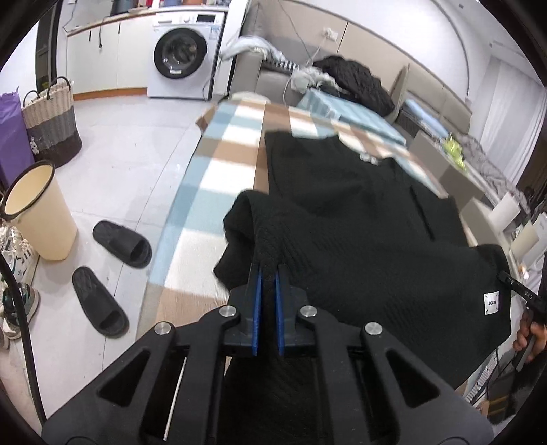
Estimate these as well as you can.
Q1. Find the checked tablecloth. Give the pixel, then the depth in millimeters.
A1. (225, 161), 322 millimetres

Q2. The spot at (250, 108) is it farther from camera than the spot at (215, 116)?
A2. yes

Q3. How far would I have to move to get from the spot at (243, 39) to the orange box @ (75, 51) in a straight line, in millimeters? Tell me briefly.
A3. I can't see the orange box here.

Q4. Where in the image can you see a black knitted sweater?
A4. (359, 212)

